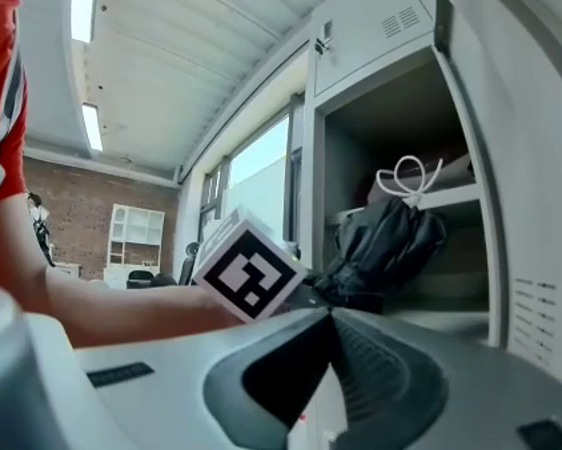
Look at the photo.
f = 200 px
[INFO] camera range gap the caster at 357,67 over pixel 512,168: caster not visible
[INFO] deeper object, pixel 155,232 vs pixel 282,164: pixel 155,232
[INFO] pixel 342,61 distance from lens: 0.310 m
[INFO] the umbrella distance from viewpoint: 0.194 m
